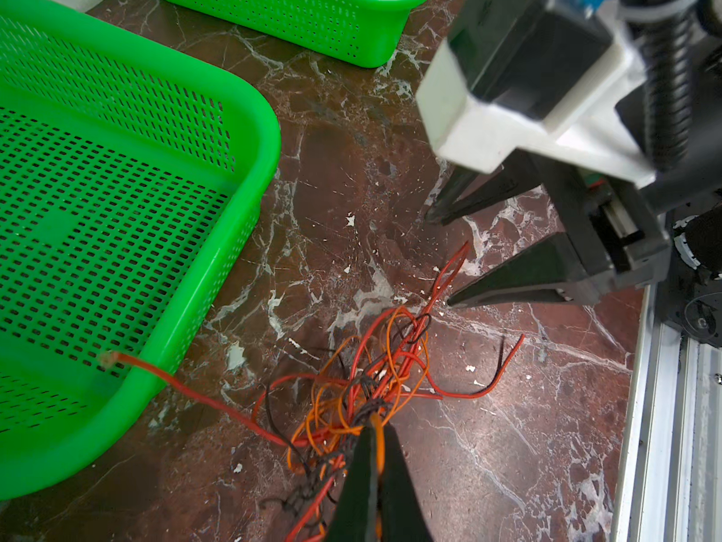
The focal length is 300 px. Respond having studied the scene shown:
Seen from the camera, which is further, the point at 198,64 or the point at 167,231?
the point at 167,231

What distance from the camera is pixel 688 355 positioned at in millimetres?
286

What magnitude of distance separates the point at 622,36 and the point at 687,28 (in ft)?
0.046

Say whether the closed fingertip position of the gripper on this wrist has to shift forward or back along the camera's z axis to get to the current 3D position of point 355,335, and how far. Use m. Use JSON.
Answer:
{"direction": "forward", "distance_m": 0.180}

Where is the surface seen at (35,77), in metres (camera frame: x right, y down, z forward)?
(-0.294, -0.165, 0.296)

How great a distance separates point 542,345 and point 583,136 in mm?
237

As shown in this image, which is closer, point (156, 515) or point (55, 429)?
point (55, 429)

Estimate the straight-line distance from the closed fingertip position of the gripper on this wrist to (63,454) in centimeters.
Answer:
16.0

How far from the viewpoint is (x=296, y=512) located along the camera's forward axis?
0.223 meters

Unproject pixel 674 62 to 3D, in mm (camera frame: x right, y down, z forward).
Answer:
(80, -50, 72)

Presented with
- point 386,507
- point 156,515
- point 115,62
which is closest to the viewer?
point 386,507

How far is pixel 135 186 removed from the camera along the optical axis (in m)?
0.302

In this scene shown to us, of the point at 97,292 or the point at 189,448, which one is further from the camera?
the point at 97,292

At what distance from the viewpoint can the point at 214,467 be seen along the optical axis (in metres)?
0.237

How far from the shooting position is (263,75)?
36.6 cm

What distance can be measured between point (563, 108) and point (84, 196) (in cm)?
37.6

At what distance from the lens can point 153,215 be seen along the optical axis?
0.961 ft

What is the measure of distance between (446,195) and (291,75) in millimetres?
286

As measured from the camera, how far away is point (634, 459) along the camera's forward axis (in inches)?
9.96

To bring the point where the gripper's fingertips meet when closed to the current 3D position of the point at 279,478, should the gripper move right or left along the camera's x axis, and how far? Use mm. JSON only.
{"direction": "left", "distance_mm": 67}

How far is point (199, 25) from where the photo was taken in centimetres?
38.6

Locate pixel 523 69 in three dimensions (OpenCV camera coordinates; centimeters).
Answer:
(4.0, -4.7, 7.2)

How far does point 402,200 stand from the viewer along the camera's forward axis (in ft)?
1.060

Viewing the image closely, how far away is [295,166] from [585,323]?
33.4 centimetres

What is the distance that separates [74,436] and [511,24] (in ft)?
0.760

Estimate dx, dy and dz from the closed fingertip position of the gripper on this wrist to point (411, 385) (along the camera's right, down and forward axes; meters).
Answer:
(0.039, 0.043, 0.168)

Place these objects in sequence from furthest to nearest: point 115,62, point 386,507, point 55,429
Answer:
point 115,62, point 55,429, point 386,507
